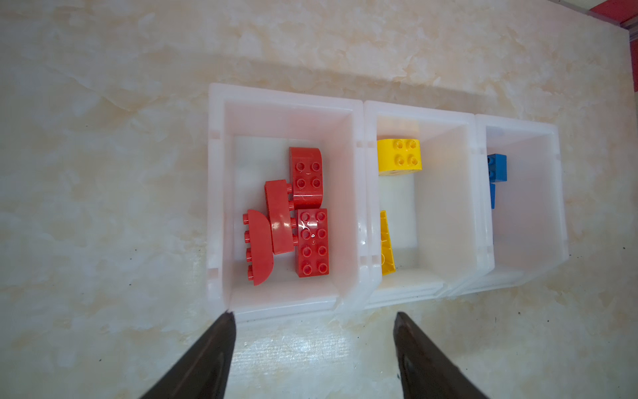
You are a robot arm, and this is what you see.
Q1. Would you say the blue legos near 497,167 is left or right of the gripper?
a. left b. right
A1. b

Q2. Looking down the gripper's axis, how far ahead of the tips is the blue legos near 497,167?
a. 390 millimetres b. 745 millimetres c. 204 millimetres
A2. c

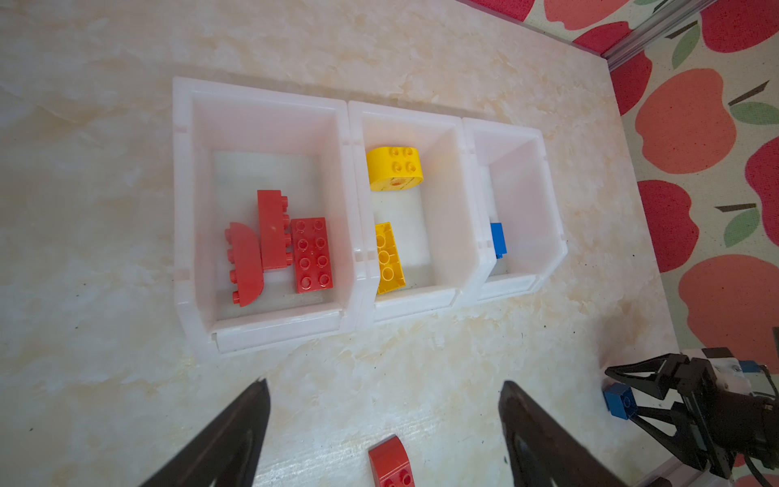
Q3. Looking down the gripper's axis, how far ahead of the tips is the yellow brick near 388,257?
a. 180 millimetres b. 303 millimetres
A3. a

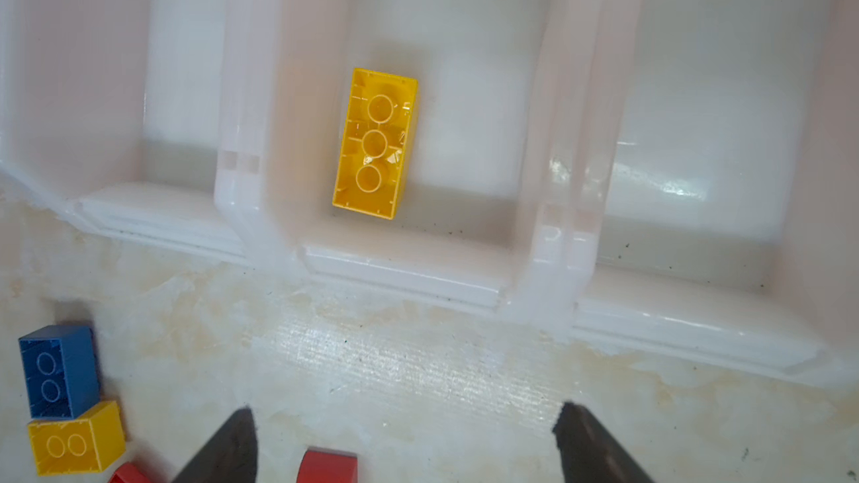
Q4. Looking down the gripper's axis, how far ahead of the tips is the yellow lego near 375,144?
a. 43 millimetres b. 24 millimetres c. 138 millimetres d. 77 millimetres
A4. c

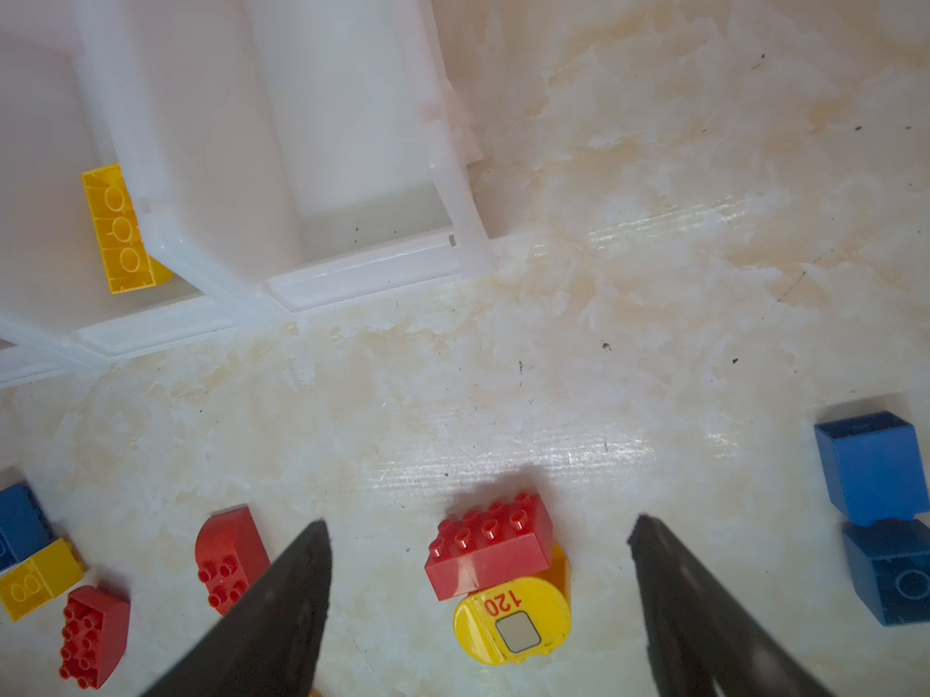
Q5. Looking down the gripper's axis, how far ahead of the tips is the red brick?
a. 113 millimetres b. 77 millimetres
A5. b

